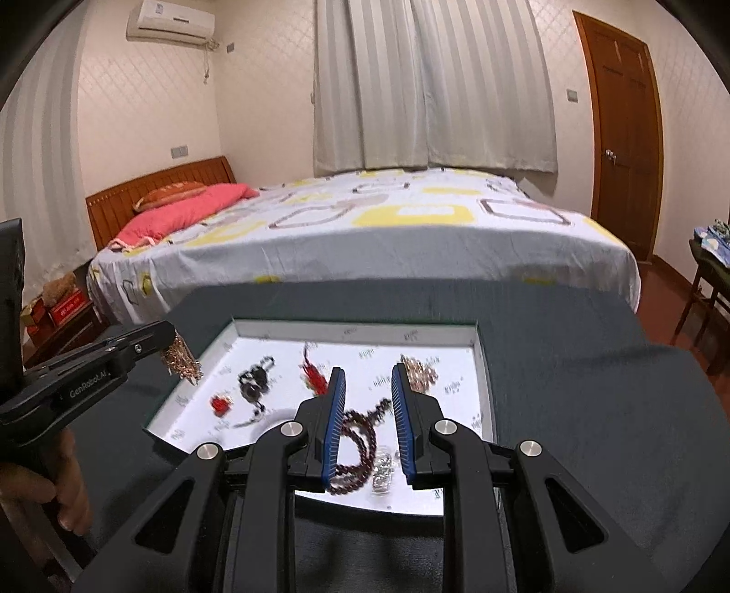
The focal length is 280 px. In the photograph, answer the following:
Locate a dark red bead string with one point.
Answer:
(361, 438)

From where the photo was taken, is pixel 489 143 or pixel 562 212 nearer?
pixel 562 212

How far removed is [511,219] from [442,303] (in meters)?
0.27

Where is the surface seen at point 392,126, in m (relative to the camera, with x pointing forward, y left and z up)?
(1.516, -0.146, 1.148)

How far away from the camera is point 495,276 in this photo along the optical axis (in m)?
0.48

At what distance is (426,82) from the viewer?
132.8 cm

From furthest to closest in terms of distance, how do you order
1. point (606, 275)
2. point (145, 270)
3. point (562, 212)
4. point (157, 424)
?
point (145, 270)
point (562, 212)
point (606, 275)
point (157, 424)

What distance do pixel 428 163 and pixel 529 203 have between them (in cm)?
111.8

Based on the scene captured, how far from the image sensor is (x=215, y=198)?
1.30m

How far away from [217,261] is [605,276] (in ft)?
2.95

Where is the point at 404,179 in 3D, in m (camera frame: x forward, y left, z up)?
(1.247, -0.172, 0.608)

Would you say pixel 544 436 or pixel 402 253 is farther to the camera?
pixel 402 253

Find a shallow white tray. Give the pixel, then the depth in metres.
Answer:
[480,367], 0.258 metres

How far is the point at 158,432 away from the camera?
0.21m

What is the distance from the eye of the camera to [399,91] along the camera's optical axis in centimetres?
138.3

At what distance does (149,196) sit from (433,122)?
174.7 cm

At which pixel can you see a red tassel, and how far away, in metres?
[315,377], 0.280 metres

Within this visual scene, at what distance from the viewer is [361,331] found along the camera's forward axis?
32.8 centimetres

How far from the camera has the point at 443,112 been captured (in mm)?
1397

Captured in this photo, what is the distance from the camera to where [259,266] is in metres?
0.60
